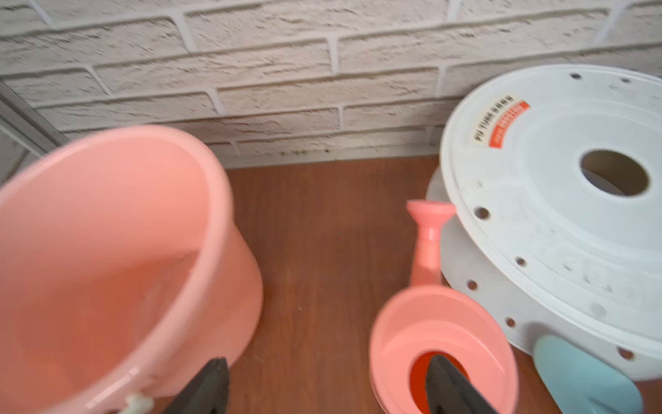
Camera distance of the spot at column 574, row 311?
a) 163 centimetres
b) 43 centimetres
c) 22 centimetres
d) 83 centimetres
c) 22 centimetres
Camera distance of the spot at column 174, row 331?
a) 63 centimetres
b) 32 centimetres
c) 17 centimetres
d) 9 centimetres
c) 17 centimetres
Camera distance of the spot at column 419, row 300?
a) 21 centimetres
b) 13 centimetres
c) 8 centimetres
a) 21 centimetres
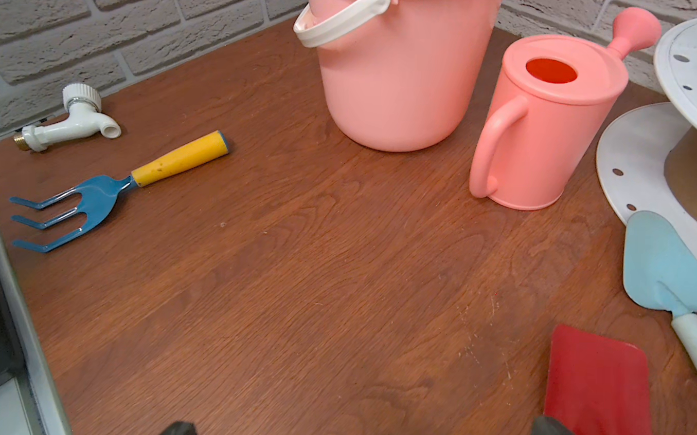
Camera distance of the spot at column 160, row 362?
a) 16 centimetres
b) 10 centimetres
c) 46 centimetres
d) 27 centimetres
d) 27 centimetres
Camera distance of the spot at column 470, row 226?
a) 59 centimetres
b) 33 centimetres
b) 33 centimetres
Camera distance of the spot at column 310, row 290?
a) 30 centimetres
b) 53 centimetres
a) 30 centimetres
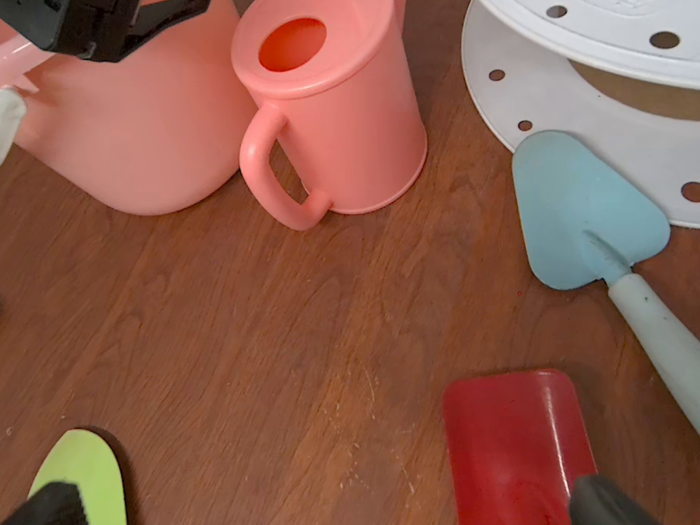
Camera distance of the spot at column 384, row 298?
a) 46 centimetres
b) 32 centimetres
b) 32 centimetres
Camera distance of the spot at column 467, row 517?
a) 6 centimetres
b) 3 centimetres
c) 12 centimetres
d) 25 centimetres
d) 25 centimetres
Camera distance of the spot at column 588, row 235?
a) 29 centimetres
b) 52 centimetres
a) 29 centimetres
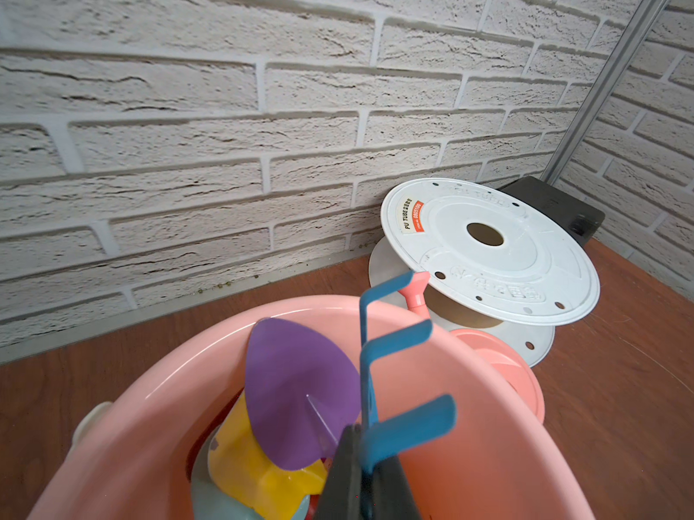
Camera distance of the spot at column 588, row 357?
a) 40 centimetres
b) 315 centimetres
c) 159 centimetres
d) 80 centimetres
a) 40 centimetres
Camera distance of the spot at column 357, row 269?
a) 101 centimetres
b) 47 centimetres
b) 47 centimetres
Camera distance of the spot at column 333, row 121?
a) 37 centimetres
b) 25 centimetres
c) 55 centimetres
a) 37 centimetres
